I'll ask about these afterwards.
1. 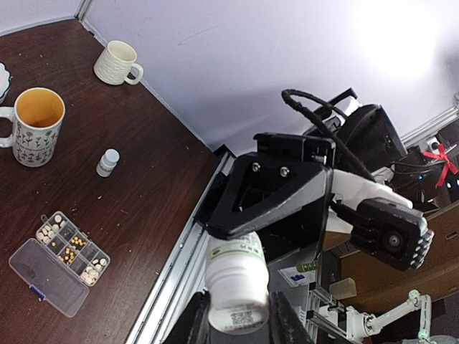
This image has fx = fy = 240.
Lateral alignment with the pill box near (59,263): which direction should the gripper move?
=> Left
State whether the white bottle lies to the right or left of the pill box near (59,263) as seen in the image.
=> Right
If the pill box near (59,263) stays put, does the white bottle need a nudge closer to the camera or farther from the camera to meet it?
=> Farther
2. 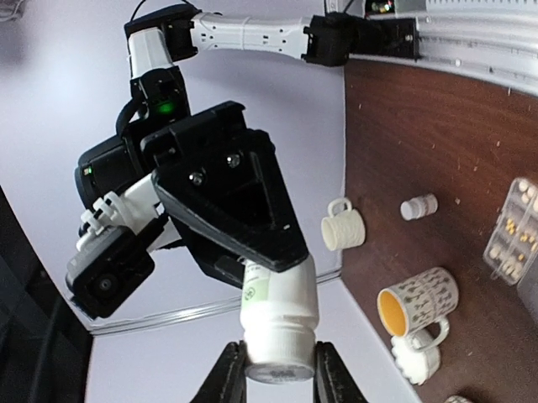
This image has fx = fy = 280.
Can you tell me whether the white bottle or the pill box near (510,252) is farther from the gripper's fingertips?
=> The pill box
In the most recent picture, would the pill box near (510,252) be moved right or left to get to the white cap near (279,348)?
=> Left
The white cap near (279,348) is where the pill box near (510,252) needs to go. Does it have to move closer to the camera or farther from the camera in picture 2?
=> Closer
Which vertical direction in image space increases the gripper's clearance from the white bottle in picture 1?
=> Down
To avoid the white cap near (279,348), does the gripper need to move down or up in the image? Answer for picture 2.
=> Down
